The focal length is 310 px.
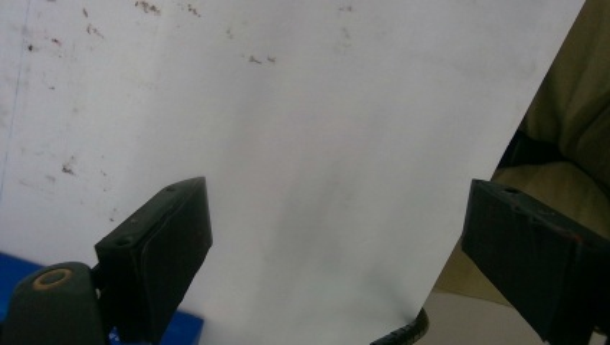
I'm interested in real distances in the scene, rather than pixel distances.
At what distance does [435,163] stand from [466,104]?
0.129 feet

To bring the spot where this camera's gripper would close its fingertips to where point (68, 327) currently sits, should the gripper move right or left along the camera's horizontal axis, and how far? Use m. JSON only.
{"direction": "left", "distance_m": 0.048}

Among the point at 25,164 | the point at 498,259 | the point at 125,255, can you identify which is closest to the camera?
the point at 125,255

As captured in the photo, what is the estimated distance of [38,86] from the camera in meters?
0.194

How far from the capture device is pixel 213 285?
0.723ft

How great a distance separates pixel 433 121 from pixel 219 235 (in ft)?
0.512

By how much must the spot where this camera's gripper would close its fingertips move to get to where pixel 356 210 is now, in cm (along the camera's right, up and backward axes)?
(2.3, -1.7, -9.0)

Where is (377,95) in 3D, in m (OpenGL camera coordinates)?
(0.043, 0.046, -0.187)

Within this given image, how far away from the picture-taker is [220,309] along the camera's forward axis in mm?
225

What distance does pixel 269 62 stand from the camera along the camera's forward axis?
18.5 centimetres

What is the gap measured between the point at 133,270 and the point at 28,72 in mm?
206

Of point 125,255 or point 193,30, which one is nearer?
point 125,255

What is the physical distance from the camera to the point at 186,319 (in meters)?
0.220

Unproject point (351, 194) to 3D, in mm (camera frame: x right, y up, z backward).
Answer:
(30, -14, -201)

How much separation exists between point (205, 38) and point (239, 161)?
7.6cm

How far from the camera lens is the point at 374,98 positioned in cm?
18.8

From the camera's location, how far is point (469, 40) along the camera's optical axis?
0.587 feet

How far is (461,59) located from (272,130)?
11.9 cm

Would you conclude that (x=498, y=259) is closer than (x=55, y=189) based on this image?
Yes

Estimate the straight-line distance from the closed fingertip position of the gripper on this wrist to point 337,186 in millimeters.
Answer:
88

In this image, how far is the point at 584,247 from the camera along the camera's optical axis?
0.196 feet

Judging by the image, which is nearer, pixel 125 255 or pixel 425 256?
pixel 125 255

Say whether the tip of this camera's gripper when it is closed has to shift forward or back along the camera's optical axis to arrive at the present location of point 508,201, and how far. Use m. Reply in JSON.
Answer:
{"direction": "back", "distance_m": 0.035}

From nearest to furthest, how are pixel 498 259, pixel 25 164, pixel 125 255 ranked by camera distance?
pixel 125 255
pixel 498 259
pixel 25 164

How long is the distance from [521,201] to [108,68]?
21.9cm

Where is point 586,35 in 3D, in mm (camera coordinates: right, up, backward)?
(247, 121, -273)

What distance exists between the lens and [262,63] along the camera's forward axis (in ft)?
0.609
